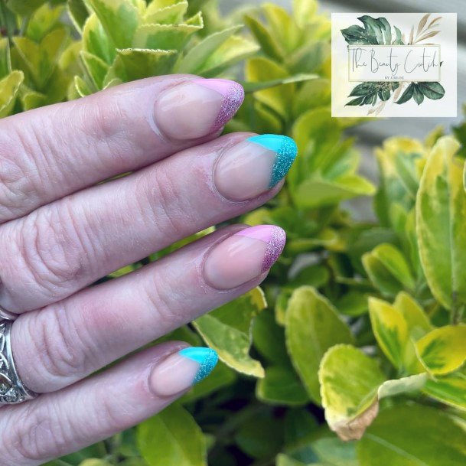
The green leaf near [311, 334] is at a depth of 236 mm.
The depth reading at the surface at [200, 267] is 185 mm.
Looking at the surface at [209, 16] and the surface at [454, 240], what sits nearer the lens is the surface at [454, 240].
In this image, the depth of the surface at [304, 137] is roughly 252 mm.
